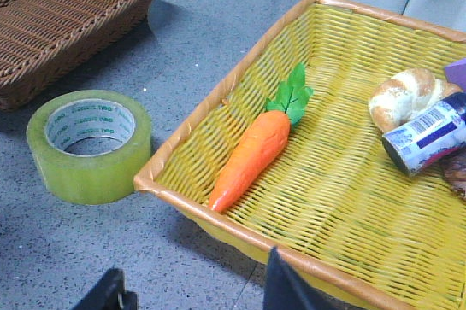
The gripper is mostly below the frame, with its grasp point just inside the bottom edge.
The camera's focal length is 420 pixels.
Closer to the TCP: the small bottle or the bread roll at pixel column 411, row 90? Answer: small bottle
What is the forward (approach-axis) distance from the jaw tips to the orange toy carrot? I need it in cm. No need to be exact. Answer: 28
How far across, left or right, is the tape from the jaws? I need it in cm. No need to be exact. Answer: left: 12
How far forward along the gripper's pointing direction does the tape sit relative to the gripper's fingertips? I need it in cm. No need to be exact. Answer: 32
